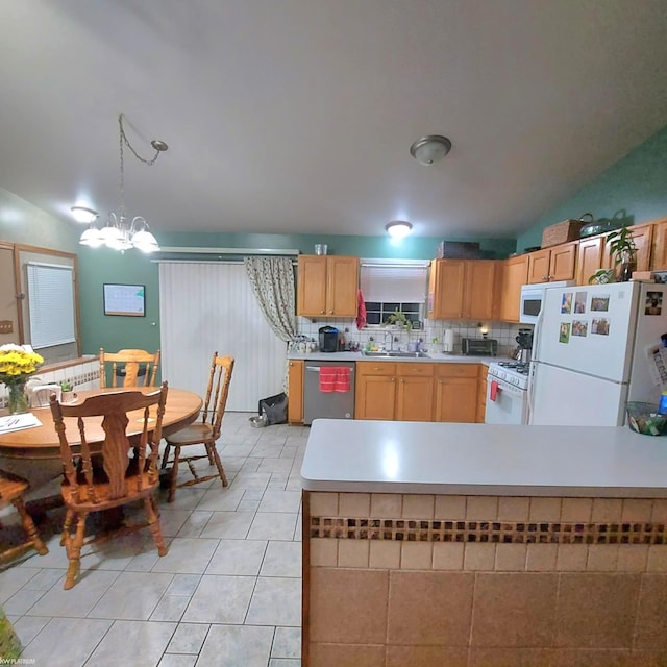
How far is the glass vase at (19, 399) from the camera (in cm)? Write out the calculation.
Endpoints: (16, 382), (19, 413)
Real span: about 20.3 cm
Apparent span = sqrt((19 - 16)^2 + (413 - 382)^2) = 31 px
Focal length: about 320 px
Distance from the camera = focal length * real span / apparent span = 320 * 20.3 / 31 = 209.5 cm
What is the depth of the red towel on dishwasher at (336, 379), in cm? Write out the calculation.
Endpoints: (319, 379), (350, 379)
Real span: about 36.6 cm
Apparent span = 350 - 319 = 31 px
Distance from the camera = focal length * real span / apparent span = 320 * 36.6 / 31 = 377.8 cm
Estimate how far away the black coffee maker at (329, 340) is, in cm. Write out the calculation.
Endpoints: (328, 325), (328, 352)
Real span: about 33.5 cm
Apparent span = 352 - 325 = 27 px
Distance from the camera = focal length * real span / apparent span = 320 * 33.5 / 27 = 397.0 cm
